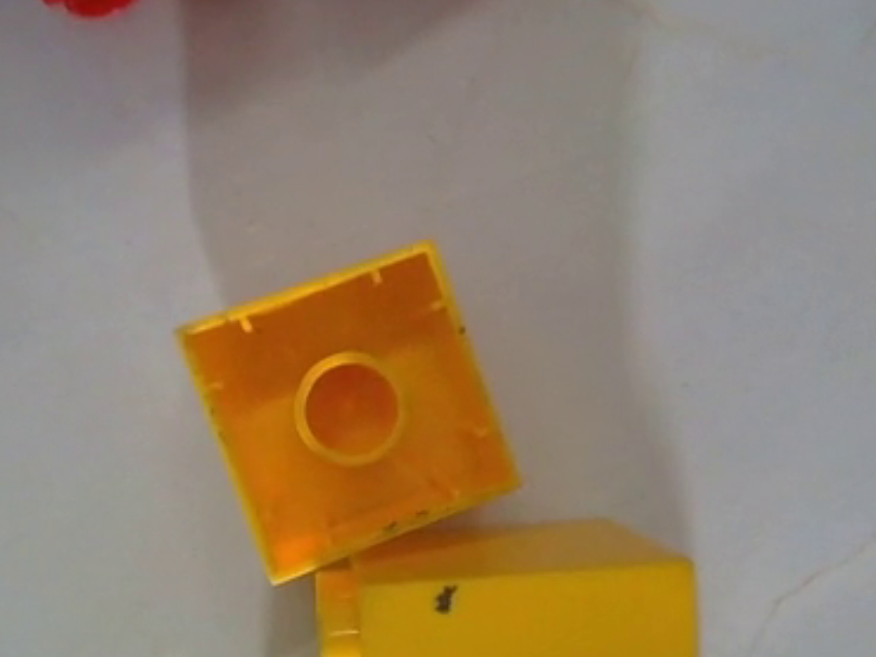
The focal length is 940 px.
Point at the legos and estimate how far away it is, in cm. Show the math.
Location: (350, 444)
Endpoints: (226, 457), (476, 361)
Apparent size = √((476 - 226)² + (457 - 361)²) = 268 px
Physical size ≈ 3.1 cm
Distance from the camera = focal length · physical size / apparent size = 940 · 3.1 / 268 = 10.9 cm
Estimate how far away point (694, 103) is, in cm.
13.6
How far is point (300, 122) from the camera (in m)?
0.127
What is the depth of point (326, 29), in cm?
12.7
